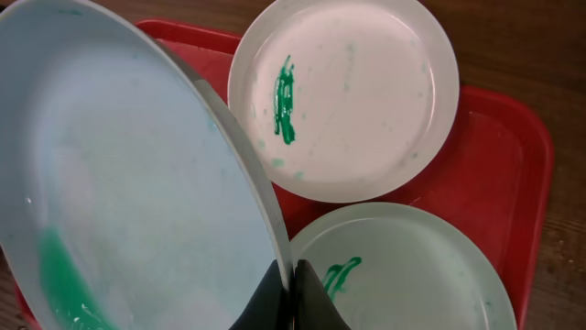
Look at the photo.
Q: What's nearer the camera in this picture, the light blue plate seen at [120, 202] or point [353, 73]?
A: That would be the light blue plate seen at [120, 202].
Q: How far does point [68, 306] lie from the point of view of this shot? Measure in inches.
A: Roughly 6 inches.
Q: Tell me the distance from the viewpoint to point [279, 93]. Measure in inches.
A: It's 11 inches away.
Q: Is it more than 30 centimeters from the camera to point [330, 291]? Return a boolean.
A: false
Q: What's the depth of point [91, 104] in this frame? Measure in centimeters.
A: That's 13 centimeters.
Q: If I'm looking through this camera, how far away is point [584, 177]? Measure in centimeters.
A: 24 centimeters, roughly.
